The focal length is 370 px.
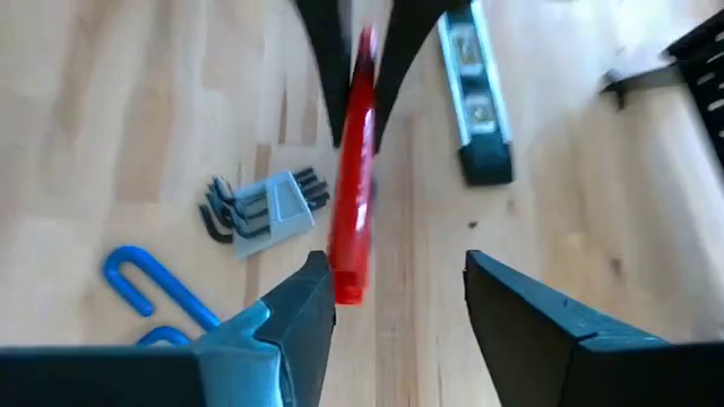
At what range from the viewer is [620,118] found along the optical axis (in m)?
0.34

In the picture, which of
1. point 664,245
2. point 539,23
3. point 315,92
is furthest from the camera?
point 539,23

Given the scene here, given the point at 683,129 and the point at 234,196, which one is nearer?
the point at 234,196

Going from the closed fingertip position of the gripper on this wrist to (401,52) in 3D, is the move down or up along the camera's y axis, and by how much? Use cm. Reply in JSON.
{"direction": "up", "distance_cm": 8.0}

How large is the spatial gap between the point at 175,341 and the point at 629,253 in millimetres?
349

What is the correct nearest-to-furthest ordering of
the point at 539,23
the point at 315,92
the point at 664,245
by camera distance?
the point at 315,92 → the point at 664,245 → the point at 539,23

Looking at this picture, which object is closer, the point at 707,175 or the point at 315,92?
the point at 315,92

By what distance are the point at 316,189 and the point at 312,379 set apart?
0.627 ft

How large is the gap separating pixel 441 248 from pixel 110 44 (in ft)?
0.93

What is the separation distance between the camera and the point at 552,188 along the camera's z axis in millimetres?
305

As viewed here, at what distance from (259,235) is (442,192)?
139mm

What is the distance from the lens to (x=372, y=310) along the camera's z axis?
253 mm

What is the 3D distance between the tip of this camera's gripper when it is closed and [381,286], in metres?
0.15

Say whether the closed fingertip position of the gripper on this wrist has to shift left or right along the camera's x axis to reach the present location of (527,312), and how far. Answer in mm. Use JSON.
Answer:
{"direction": "right", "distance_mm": 20}

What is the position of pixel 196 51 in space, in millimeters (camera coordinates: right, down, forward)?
(-130, -116, 274)

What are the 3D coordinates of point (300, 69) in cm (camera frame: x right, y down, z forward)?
(-5.4, -10.6, 28.7)

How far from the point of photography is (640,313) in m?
0.29

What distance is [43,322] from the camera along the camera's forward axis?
215 mm

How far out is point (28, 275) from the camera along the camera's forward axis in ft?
0.72

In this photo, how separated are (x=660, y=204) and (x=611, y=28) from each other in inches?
7.14

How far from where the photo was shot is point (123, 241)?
23.4 cm

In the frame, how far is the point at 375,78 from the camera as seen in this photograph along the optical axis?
0.17 metres

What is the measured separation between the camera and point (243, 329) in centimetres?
6.3

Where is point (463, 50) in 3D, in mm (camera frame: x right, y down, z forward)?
(79, -130, 306)

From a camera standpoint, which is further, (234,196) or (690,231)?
(690,231)

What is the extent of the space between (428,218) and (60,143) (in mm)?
257

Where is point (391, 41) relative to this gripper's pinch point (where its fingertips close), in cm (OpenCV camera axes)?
(-0.1, -8.4, 3.6)
